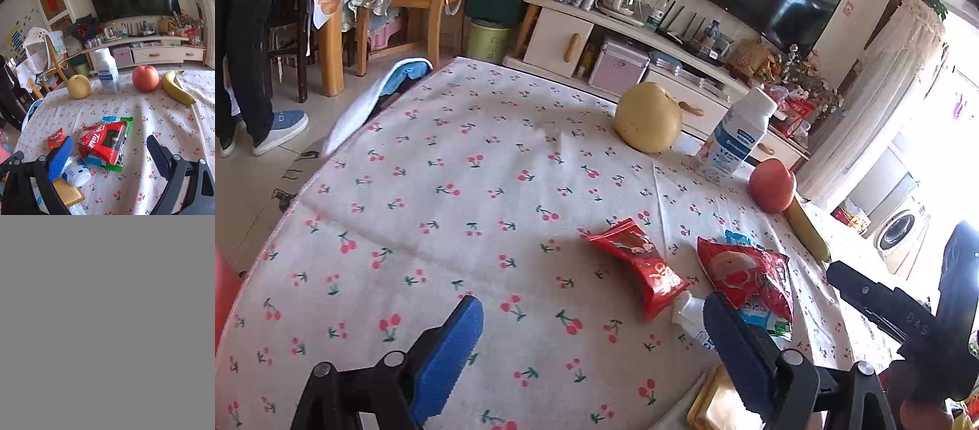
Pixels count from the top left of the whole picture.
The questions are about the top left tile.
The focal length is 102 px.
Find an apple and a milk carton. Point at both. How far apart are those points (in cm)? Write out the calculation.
Apple: pixel (145, 77), depth ≈ 24.1 cm
Milk carton: pixel (107, 71), depth ≈ 25.3 cm
Offset across the image ≈ 9.9 cm
Depth offset = 25.3 − 24.1 = 1.2 cm
Total distance = √(offset across the image² + depth offset²) = √(9.9² + 1.2²) = 10.0 cm
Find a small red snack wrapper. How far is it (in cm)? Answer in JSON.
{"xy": [55, 139], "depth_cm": 21.8}
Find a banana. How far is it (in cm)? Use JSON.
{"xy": [176, 89], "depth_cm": 21.1}
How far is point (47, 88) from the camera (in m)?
1.359
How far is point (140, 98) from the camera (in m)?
0.260
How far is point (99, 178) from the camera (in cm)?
15.3
